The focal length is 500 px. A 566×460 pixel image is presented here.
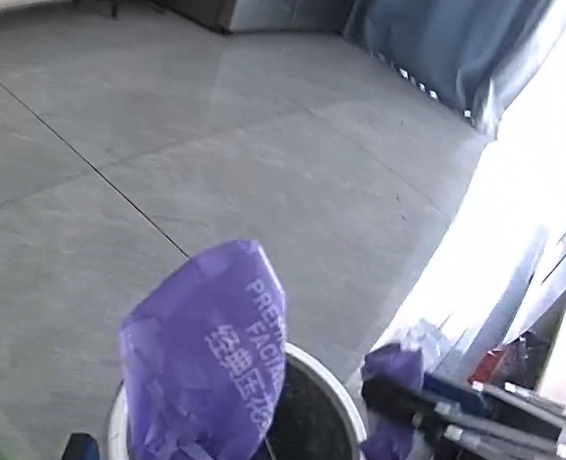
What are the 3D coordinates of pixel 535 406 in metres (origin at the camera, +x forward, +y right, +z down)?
(0.225, 0.138, 0.083)

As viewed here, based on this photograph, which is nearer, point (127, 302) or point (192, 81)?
point (127, 302)

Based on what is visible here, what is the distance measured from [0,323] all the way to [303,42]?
6.324 ft

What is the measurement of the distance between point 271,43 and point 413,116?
0.67 m

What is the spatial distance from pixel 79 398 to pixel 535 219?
172.4cm

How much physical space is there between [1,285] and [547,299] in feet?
3.39

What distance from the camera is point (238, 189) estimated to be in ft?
3.78

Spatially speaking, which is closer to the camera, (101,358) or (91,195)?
(101,358)

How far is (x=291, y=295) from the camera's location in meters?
0.96

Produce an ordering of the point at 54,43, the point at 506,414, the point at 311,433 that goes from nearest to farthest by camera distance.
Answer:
the point at 506,414 < the point at 311,433 < the point at 54,43

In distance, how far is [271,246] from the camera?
1048mm

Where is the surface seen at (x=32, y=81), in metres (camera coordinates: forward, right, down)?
(1.269, -0.698, -0.465)

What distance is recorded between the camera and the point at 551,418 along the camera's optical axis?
213 millimetres

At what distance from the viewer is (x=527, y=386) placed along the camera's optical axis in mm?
732

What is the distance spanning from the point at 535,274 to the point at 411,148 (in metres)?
0.68

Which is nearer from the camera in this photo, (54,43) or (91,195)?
(91,195)

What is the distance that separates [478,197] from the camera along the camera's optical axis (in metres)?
1.65

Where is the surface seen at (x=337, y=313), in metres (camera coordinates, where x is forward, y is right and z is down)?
(0.971, 0.111, 0.162)

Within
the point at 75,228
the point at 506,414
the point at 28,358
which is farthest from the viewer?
the point at 75,228

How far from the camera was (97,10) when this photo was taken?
1.84 metres

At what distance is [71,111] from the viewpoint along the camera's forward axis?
1.19 meters

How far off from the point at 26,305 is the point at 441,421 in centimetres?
72.2

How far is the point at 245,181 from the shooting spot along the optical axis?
119.0 centimetres
